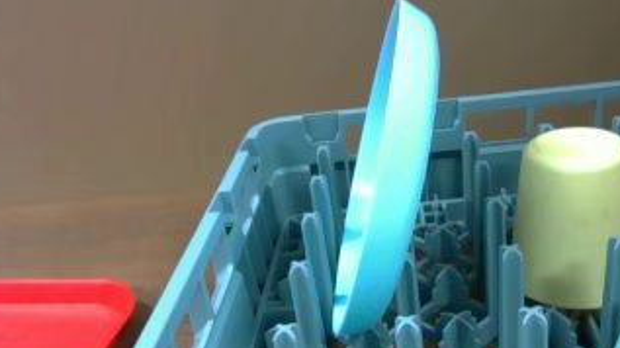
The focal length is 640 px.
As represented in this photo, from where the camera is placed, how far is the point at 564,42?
0.54m

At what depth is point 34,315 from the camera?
0.48 meters

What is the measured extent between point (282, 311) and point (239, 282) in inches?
1.79

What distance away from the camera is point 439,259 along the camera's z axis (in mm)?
422

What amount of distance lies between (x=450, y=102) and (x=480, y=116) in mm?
32

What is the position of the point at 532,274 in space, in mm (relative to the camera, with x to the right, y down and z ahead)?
(116, 52, 323)

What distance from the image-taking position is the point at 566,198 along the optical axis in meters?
0.31

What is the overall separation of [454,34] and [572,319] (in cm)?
30.0

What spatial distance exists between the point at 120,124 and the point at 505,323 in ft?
1.40

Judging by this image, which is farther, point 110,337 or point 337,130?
point 337,130

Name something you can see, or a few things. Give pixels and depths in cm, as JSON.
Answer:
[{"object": "plate", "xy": [386, 176], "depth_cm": 25.4}]

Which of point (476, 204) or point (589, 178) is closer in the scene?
point (589, 178)

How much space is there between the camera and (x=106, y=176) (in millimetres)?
639

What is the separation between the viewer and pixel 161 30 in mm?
573

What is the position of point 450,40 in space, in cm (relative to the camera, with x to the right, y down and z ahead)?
(12.3, -11.7, 55.2)

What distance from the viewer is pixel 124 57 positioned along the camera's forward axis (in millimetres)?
587

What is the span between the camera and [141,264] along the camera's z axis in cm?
52.5

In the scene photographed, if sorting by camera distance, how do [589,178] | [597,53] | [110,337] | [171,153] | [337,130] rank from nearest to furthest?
[589,178] → [110,337] → [337,130] → [597,53] → [171,153]
